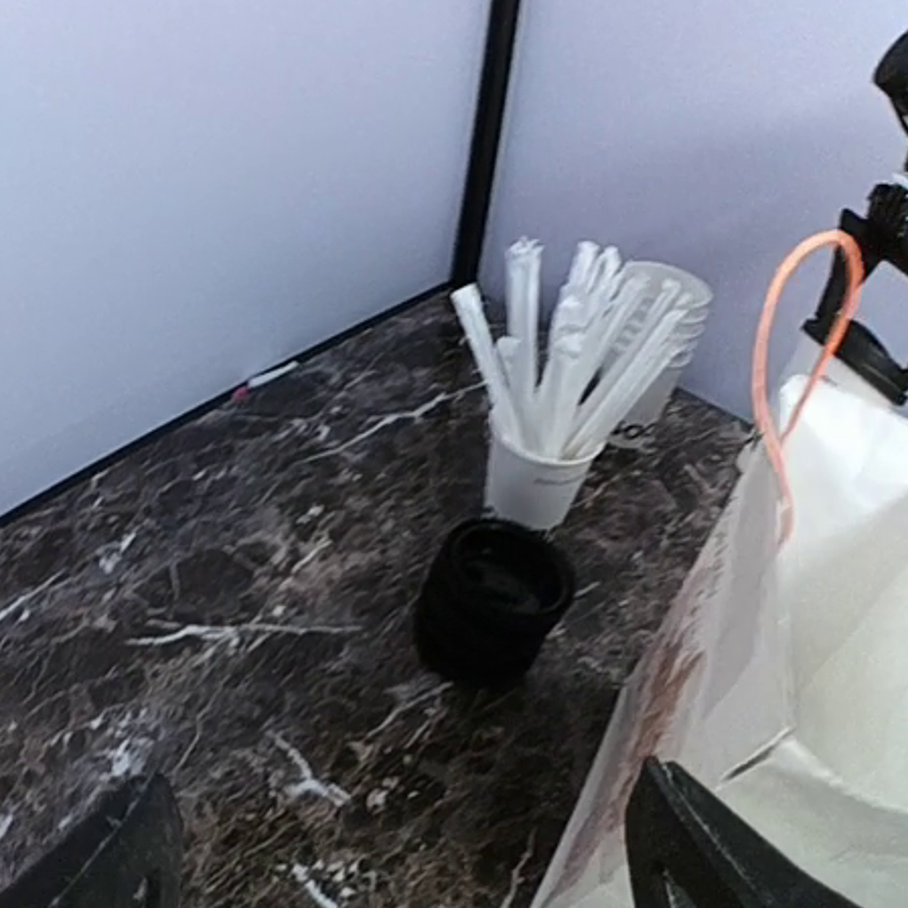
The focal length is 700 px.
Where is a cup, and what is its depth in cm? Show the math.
Position in the image: (532, 489)
Opposite edges: (487, 471), (579, 489)
Apparent size = √((579 - 487)² + (489 - 471)²) = 94 px
Real size ≈ 7.1 cm
Depth = focal length × real size / apparent size = 700 × 7.1 / 94 = 52.9 cm
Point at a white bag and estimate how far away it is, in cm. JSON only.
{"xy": [834, 673], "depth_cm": 33.3}
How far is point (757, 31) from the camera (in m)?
0.606
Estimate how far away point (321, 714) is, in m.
0.432
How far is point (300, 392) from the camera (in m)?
0.715
